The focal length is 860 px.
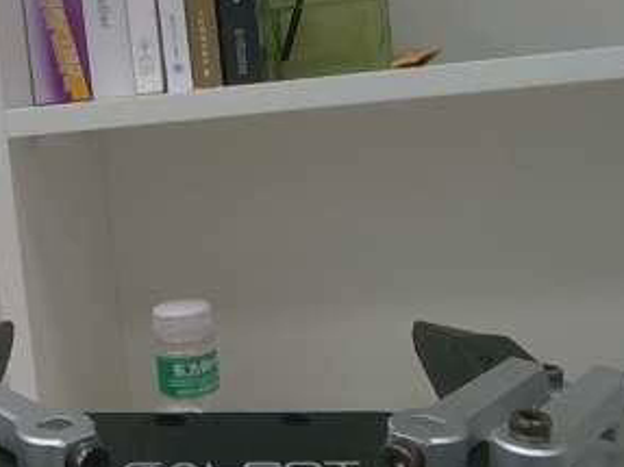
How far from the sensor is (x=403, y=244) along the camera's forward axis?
773mm

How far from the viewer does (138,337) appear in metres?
0.79

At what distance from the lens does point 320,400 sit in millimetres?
797

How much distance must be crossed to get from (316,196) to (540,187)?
18.8cm

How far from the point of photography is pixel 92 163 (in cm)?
71.7

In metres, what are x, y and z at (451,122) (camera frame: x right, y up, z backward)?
(0.116, 0.096, -0.754)

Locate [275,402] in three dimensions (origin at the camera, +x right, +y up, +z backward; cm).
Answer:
(-3.6, -15.2, -79.8)

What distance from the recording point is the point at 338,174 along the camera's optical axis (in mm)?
762

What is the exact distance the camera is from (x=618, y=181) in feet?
2.50

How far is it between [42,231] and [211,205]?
0.21 metres

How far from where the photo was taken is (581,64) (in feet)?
1.68

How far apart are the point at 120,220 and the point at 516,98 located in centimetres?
35.9

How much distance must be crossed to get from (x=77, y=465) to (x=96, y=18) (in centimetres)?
46.7

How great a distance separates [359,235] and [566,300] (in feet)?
0.59

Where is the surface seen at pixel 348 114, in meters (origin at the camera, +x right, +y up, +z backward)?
(0.031, 0.104, -0.752)

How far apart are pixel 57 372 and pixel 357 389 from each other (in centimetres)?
29.9

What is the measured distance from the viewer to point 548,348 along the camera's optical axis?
30.97 inches

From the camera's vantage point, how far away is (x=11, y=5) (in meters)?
0.54
